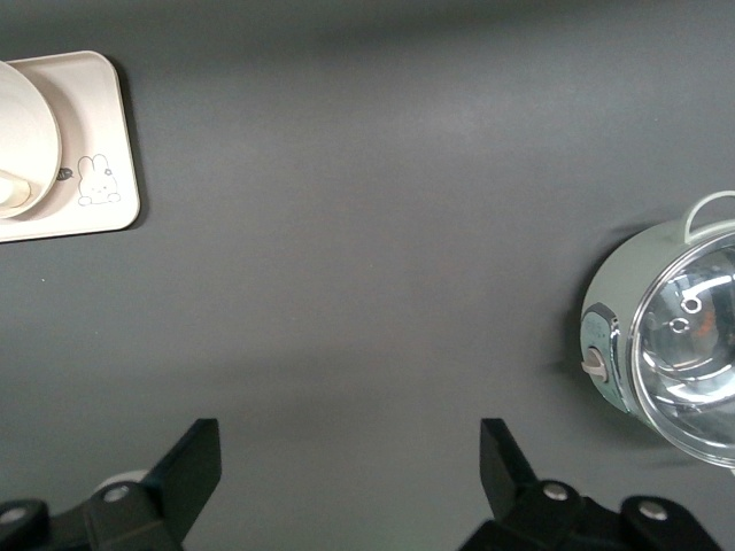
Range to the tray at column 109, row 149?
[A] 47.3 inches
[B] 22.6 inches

B

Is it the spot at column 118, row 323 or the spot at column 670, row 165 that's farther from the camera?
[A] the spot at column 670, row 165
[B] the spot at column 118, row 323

B

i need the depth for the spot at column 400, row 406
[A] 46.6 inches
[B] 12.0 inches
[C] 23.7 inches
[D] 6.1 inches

C

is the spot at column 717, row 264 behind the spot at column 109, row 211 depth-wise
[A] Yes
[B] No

B

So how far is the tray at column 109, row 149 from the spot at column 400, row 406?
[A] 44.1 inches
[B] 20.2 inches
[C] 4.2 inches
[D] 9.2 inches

B

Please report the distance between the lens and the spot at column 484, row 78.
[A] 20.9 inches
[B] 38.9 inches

A

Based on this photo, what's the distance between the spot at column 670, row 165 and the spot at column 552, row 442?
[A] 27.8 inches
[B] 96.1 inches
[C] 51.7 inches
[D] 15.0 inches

D

